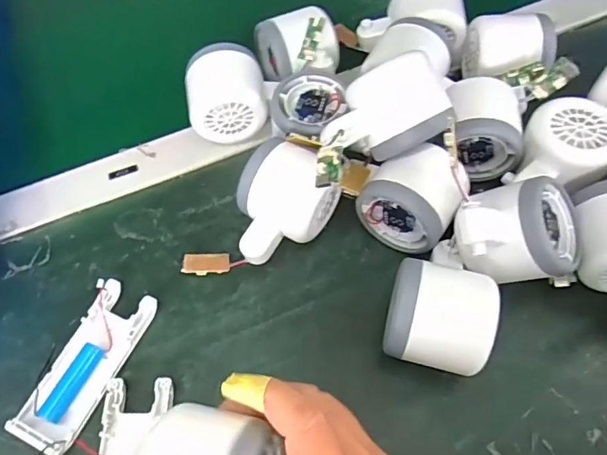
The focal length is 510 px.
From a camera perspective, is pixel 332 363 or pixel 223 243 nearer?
pixel 332 363

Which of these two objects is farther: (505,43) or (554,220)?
(505,43)

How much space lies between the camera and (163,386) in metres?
0.306

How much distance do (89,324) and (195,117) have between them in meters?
0.165

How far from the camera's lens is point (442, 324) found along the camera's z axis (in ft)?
0.968

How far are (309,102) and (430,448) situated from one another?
23.7 centimetres

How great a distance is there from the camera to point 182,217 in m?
0.377

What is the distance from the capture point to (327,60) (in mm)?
390

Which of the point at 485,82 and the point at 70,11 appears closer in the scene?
the point at 485,82

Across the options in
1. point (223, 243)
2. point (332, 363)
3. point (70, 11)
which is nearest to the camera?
point (332, 363)

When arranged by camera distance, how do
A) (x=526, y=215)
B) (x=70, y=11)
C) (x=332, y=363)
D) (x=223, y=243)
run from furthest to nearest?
(x=70, y=11), (x=223, y=243), (x=332, y=363), (x=526, y=215)

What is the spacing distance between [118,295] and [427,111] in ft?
0.777

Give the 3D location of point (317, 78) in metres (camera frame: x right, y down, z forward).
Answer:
(0.010, -0.109, 0.374)

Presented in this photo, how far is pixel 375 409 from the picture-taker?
308 millimetres

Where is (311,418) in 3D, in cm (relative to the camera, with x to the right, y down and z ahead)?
(0.3, 8.1, 21.9)

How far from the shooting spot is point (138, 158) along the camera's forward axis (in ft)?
1.321

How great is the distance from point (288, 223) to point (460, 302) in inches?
4.55

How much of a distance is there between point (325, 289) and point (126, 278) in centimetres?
13.9

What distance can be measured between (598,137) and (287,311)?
231 mm

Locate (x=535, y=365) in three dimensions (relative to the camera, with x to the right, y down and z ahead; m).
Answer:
(0.140, 0.083, 0.317)

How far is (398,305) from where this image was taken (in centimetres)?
28.3

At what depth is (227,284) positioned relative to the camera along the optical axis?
35.0cm

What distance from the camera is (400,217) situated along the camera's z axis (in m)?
0.333
